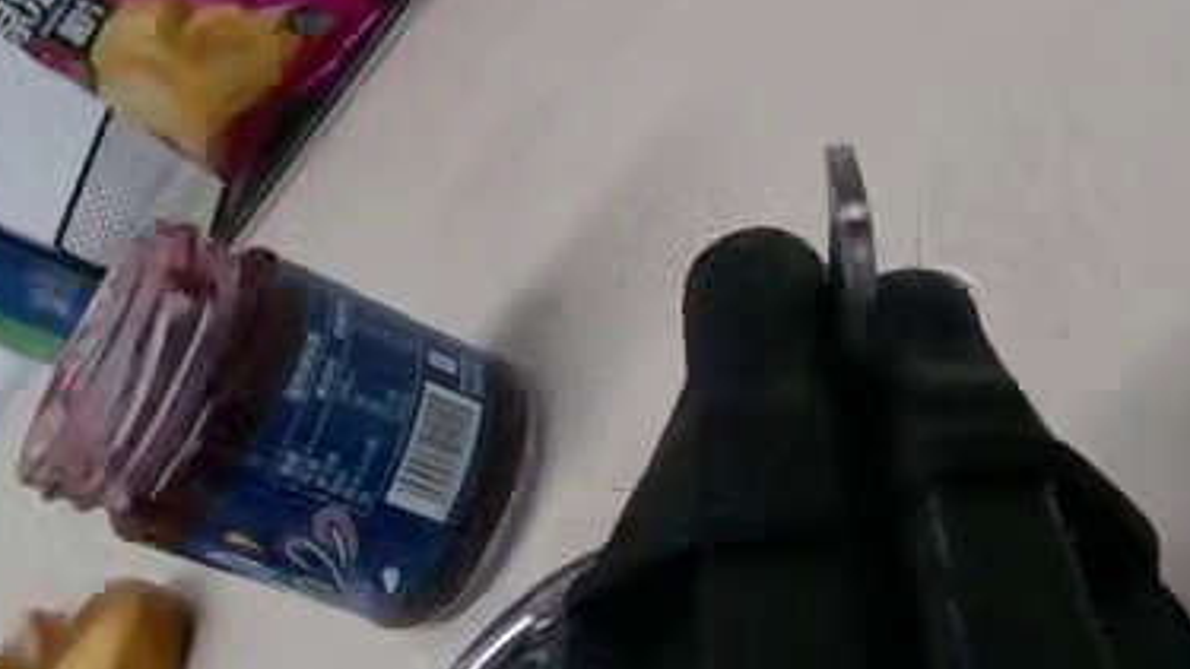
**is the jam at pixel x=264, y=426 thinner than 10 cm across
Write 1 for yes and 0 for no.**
1

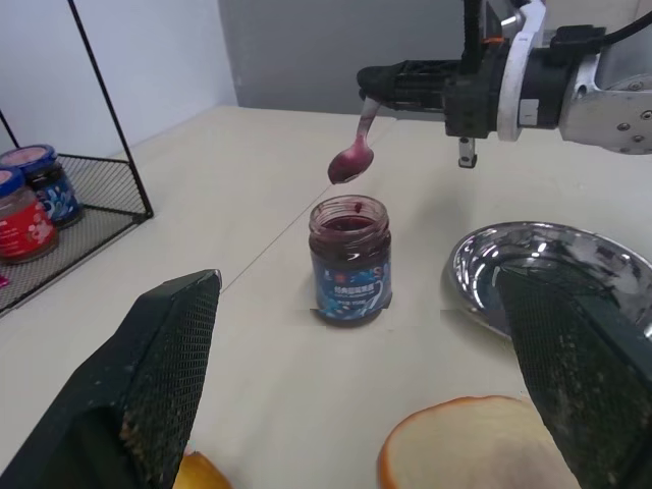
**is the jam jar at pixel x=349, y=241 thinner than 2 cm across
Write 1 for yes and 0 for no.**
0

